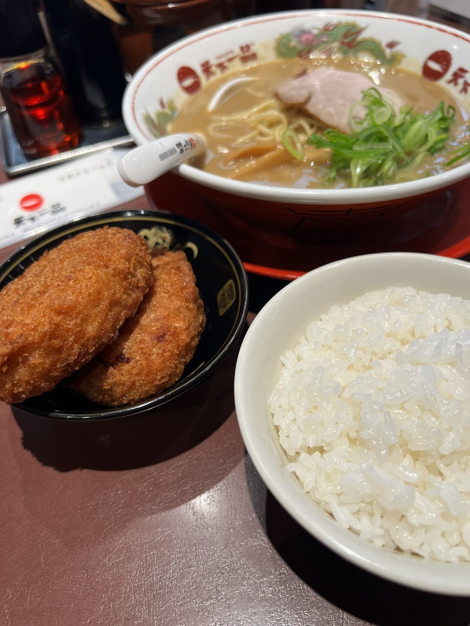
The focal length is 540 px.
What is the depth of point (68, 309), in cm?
23.0
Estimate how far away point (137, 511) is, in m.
0.242
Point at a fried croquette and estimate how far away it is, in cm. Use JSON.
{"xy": [149, 339], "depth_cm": 25.5}
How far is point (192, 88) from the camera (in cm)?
40.9
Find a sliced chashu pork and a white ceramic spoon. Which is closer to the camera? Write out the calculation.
Sliced chashu pork: at (331, 95), depth: about 37.0 cm
White ceramic spoon: at (169, 147), depth: about 28.4 cm
Compare the depths: 28.4 < 37.0
Answer: white ceramic spoon
